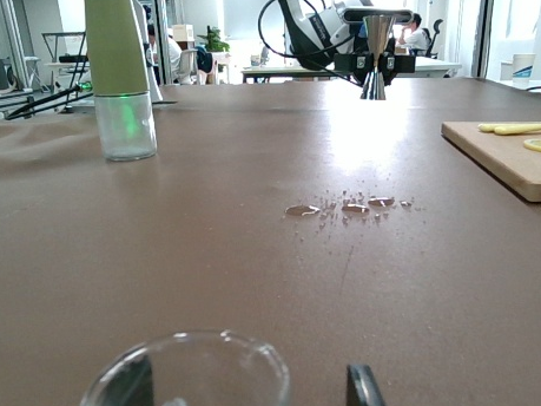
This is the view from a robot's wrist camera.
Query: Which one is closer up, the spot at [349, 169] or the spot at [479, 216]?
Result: The spot at [479, 216] is closer to the camera.
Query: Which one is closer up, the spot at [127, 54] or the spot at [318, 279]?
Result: The spot at [318, 279] is closer to the camera.
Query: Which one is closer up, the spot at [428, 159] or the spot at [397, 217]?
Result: The spot at [397, 217] is closer to the camera.
